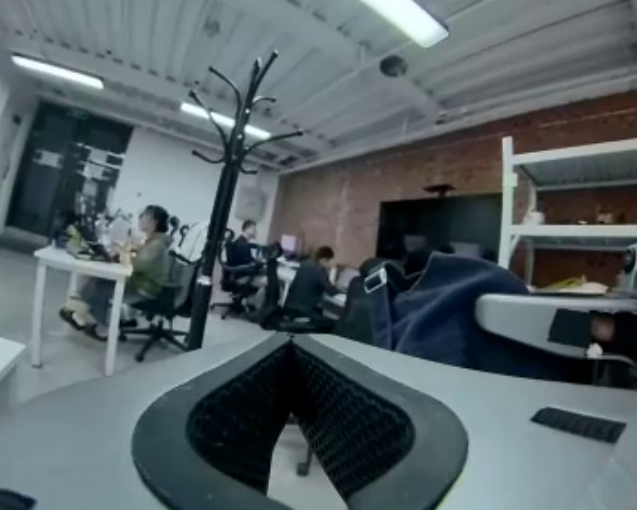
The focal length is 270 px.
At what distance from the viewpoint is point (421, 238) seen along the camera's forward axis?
2343mm

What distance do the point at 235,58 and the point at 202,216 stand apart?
3064 millimetres

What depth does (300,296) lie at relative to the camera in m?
2.596

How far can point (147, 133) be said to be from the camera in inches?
154.69

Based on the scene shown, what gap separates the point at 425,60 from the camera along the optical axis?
6.596ft

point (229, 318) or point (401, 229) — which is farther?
point (229, 318)

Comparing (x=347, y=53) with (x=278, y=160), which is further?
(x=278, y=160)

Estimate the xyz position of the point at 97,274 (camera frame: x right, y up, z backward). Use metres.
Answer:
(-1.344, -0.177, -1.395)

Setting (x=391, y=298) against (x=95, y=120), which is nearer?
(x=391, y=298)

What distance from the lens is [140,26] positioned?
176.6cm

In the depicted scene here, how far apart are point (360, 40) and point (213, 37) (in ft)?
4.506

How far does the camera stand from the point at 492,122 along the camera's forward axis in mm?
2183

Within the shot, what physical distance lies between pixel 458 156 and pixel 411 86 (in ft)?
2.762

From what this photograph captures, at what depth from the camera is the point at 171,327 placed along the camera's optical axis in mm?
2188

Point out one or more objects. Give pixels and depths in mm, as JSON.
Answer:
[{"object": "cap", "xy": [463, 304], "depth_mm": 191}]

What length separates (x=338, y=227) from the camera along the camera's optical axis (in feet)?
12.392

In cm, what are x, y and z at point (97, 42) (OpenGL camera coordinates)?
(-253.9, 235.7, -194.3)

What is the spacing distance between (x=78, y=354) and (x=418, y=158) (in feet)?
12.039
